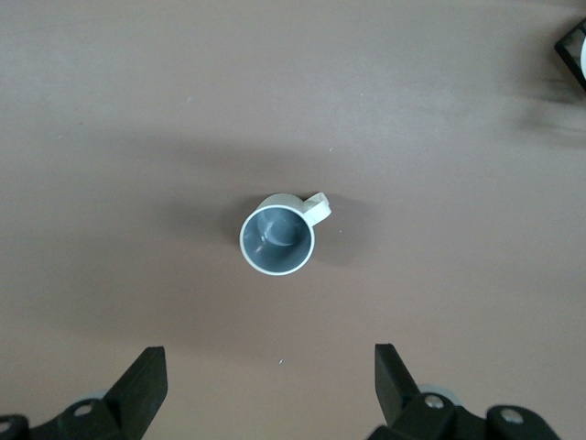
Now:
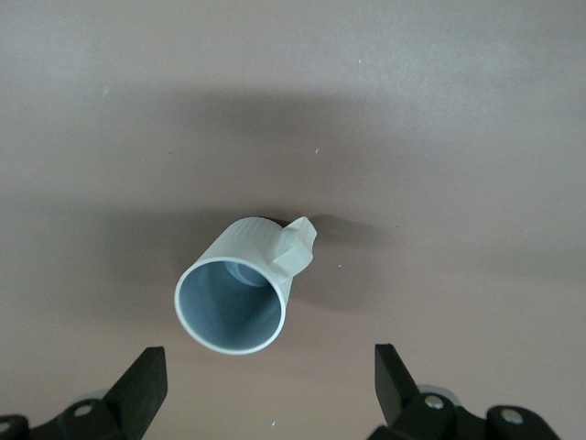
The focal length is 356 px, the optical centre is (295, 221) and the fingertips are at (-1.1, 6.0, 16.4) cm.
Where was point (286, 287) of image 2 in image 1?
[312, 230]
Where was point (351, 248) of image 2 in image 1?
[349, 219]
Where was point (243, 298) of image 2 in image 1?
[273, 249]
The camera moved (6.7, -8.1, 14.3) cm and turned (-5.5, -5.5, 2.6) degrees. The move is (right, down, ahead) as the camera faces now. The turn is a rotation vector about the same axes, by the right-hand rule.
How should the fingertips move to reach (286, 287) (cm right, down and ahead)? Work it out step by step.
In image 1: (312, 230)
Lens distortion: small
Without the rotation = (312, 230) rotated by (5.5, 5.5, -2.6) degrees = (346, 194)
Shift in y = 194 - 287 = -93 px
Pixels from centre = 194 - 221 = -27 px
Depth = (focal length * move down - pixels from centre * move ahead) / shift = (356 * (-8.1) - (-27) * 14.3) / (-93) = (-2883.6 - (-386.1)) / (-93) = -2497.5 / (-93) = 26.9 cm
Right of the camera = (x - centre x) * depth / focal length = (286 - 295) * 26.9 / 356 = -0.7 cm
Down from the camera = (y - centre y) * depth / focal length = (287 - 221) * 26.9 / 356 = 5.0 cm
Offset = (right, down, depth) - fingertips = (-0.7, 5.0, 26.9) - (-1.1, 6.0, 16.4) = (0.4, -1.0, 10.5) cm
Would closing now pinch that exact spot? no
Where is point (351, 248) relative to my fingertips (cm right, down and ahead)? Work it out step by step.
In image 1: (349, 219)
Lens distortion: small
Without the rotation = (349, 219) rotated by (5.5, 5.5, -2.6) degrees = (384, 181)
Shift in y = 181 - 248 = -67 px
Pixels from centre = 181 - 221 = -40 px
Depth = (focal length * move down - pixels from centre * move ahead) / shift = (356 * (-8.1) - (-40) * 14.3) / (-67) = (-2883.6 - (-572)) / (-67) = -2311.6 / (-67) = 34.5 cm
Right of the camera = (x - centre x) * depth / focal length = (351 - 295) * 34.5 / 356 = 5.4 cm
Down from the camera = (y - centre y) * depth / focal length = (248 - 221) * 34.5 / 356 = 2.6 cm
Offset = (right, down, depth) - fingertips = (5.4, 2.6, 34.5) - (-1.1, 6.0, 16.4) = (6.5, -3.4, 18.1) cm
Would closing now pinch that exact spot? no
